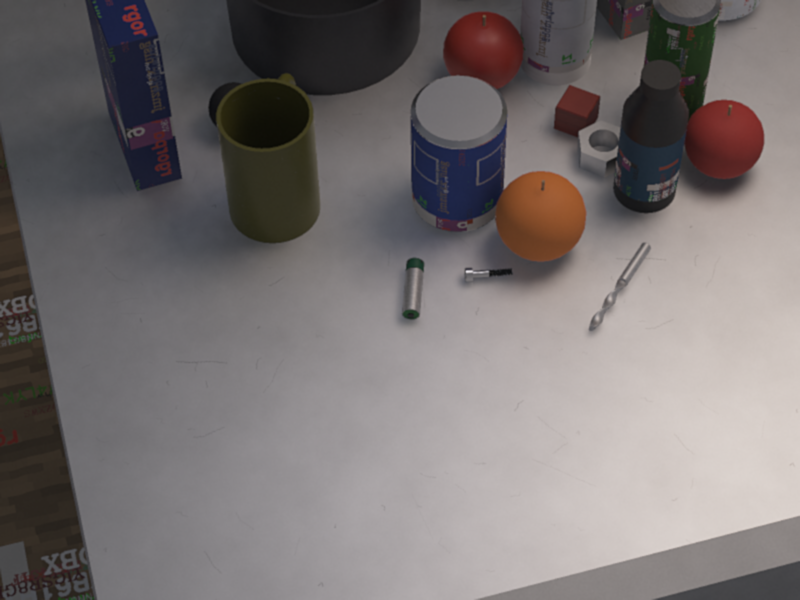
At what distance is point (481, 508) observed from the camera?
1.35m

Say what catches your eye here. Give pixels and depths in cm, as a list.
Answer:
- can (457, 152): 141.2 cm
- bolt (485, 273): 146.1 cm

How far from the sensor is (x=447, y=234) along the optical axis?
1.49m

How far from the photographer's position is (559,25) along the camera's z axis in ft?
5.01

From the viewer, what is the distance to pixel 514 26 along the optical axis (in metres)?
1.56

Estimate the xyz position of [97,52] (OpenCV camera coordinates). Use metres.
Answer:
(-0.242, -0.198, 1.501)

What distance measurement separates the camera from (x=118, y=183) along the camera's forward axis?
1.53 metres

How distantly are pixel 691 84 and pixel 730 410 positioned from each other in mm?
278

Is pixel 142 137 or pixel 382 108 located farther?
pixel 382 108

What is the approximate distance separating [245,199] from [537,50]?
288mm

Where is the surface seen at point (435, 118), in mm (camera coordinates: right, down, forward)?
(27, -138, 1420)

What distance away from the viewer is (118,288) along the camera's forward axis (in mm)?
1467

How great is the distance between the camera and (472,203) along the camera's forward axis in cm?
146.4

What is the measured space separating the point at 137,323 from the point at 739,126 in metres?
0.50

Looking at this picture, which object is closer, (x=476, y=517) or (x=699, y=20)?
(x=476, y=517)

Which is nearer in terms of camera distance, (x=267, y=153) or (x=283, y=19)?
(x=267, y=153)

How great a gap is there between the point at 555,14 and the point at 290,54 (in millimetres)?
220

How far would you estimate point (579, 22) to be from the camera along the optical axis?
1531 mm
